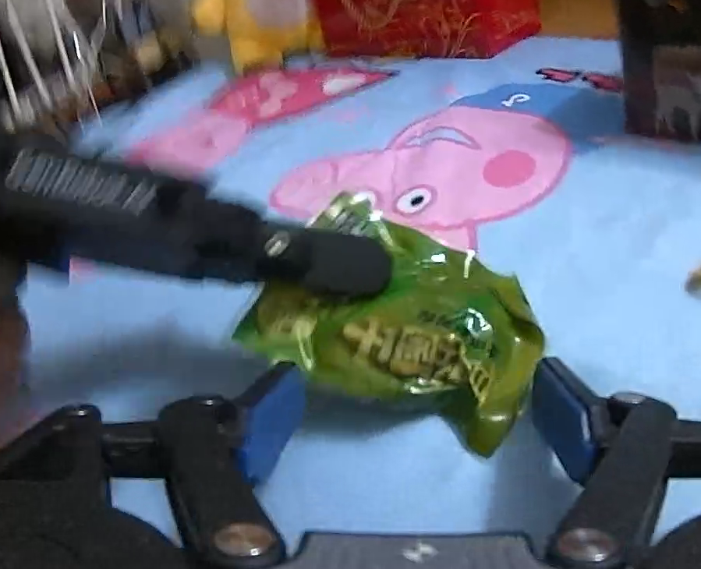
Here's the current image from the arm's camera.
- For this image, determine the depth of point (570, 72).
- Somewhere near 0.365 m.
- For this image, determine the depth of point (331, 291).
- Somewhere near 0.151 m.
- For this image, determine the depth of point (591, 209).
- Somewhere near 0.217 m.
